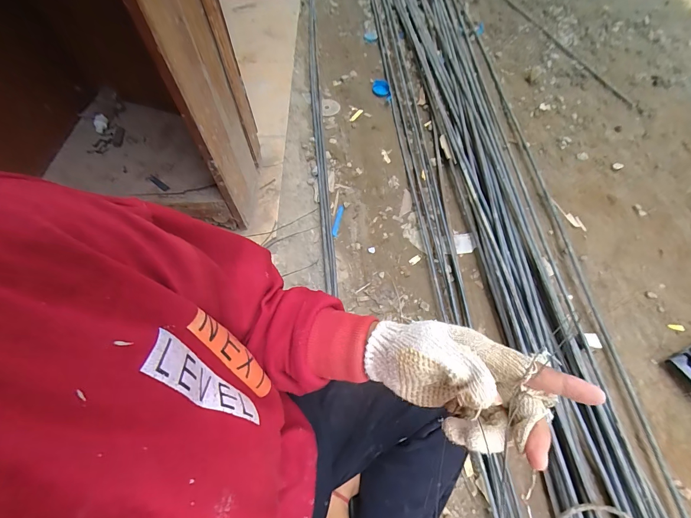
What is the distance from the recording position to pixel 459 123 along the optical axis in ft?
3.246

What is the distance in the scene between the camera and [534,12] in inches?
49.11

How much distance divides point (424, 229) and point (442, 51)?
70.9cm

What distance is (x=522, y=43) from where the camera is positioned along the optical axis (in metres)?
1.167

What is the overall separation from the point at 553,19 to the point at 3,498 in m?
1.725

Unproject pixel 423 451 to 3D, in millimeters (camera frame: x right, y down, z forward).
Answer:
(104, 258, 442)

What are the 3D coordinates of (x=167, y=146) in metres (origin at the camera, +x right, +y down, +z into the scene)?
(-0.433, -0.275, 0.806)

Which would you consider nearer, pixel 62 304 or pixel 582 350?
pixel 62 304

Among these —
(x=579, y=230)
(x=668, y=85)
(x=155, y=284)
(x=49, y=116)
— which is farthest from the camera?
(x=668, y=85)

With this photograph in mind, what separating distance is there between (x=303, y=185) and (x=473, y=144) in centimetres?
49.4

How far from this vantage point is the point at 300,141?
992 mm

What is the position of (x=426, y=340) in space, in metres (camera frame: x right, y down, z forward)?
(0.061, 0.061, 0.250)

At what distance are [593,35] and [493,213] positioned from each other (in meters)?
0.951

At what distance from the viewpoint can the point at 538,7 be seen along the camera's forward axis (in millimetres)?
1261

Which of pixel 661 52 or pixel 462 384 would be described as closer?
pixel 462 384

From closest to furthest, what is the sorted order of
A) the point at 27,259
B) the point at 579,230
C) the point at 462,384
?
the point at 27,259, the point at 462,384, the point at 579,230

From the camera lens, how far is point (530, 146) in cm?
96.8

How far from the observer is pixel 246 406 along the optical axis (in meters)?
0.269

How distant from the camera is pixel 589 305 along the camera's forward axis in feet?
2.446

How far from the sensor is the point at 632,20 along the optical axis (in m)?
1.228

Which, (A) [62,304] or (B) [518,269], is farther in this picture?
(B) [518,269]

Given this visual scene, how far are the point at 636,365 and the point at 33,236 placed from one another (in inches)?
37.68

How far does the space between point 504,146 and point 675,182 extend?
0.445 meters
